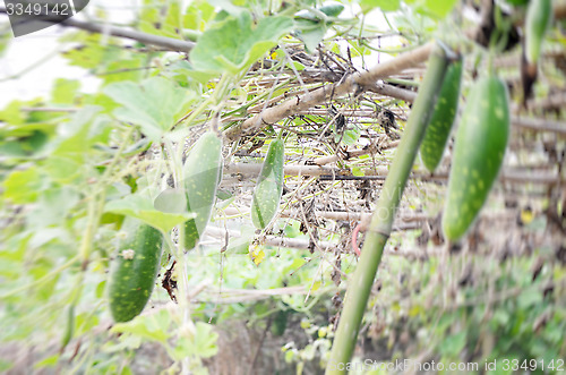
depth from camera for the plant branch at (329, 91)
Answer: 0.897 m
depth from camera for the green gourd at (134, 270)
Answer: 0.672 m
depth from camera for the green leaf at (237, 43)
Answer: 0.635 m
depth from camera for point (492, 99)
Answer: 0.462 m
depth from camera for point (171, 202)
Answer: 0.684 m
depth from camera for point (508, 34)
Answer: 0.460 m
